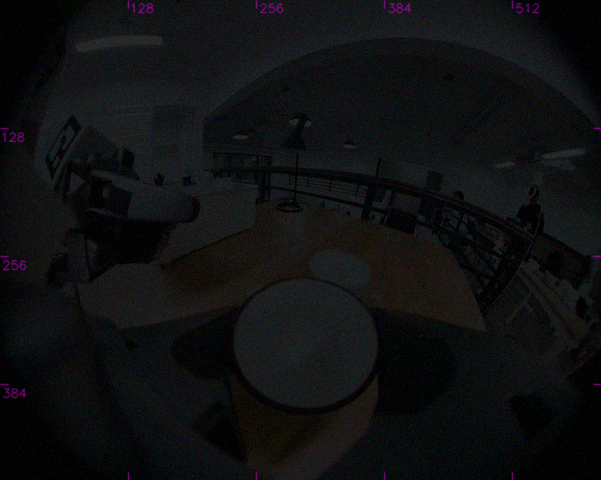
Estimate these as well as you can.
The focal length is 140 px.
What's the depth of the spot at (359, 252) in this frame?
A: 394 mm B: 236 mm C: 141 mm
A
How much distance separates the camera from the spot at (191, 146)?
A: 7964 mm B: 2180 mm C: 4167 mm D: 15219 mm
B
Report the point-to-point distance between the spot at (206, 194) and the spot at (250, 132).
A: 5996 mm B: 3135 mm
A
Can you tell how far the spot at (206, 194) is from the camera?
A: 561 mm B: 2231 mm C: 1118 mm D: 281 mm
D
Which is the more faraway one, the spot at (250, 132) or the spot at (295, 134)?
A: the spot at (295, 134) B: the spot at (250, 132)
B
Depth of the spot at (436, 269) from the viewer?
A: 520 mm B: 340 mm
B
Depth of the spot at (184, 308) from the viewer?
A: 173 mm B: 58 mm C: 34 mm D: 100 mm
A
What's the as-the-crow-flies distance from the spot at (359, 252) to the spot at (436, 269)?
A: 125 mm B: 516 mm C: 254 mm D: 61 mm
C
